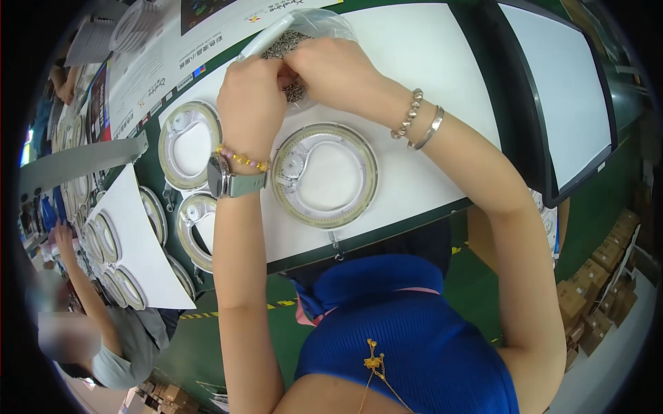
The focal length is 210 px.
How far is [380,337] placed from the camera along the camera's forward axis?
0.634 ft

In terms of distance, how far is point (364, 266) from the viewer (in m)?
0.38

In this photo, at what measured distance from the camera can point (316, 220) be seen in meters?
0.27

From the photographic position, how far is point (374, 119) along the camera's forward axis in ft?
0.56

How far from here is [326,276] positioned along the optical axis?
0.41m

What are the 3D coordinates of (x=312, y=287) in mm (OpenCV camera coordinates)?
(-67, 160, 432)

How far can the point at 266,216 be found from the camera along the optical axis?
0.958 feet

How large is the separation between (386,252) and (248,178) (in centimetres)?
29.5

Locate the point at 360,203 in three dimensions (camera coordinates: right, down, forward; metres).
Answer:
(0.021, -0.012, 0.257)

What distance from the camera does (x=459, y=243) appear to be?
114.4cm

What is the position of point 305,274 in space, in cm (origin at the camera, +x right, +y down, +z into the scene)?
(-8.5, 13.9, 45.6)

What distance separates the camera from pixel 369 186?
0.827 feet

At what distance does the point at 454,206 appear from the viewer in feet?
0.94
